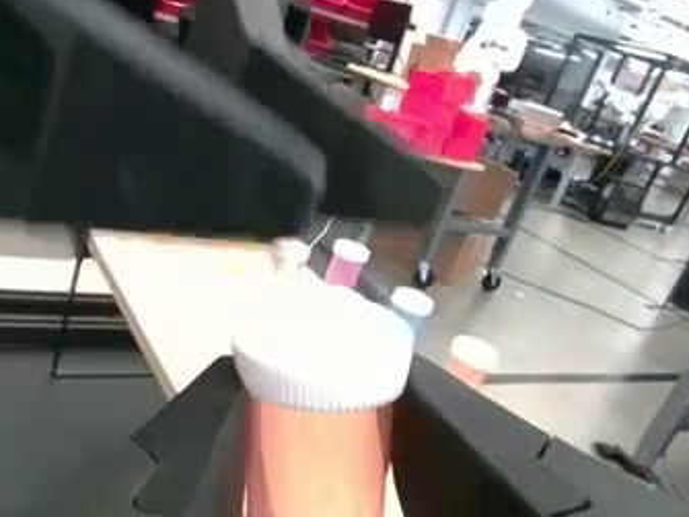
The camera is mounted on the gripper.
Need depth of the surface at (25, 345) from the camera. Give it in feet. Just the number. 1.9
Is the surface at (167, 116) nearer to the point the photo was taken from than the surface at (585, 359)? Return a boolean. true
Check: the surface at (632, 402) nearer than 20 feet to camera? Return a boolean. true
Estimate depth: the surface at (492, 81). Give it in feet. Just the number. 11.6
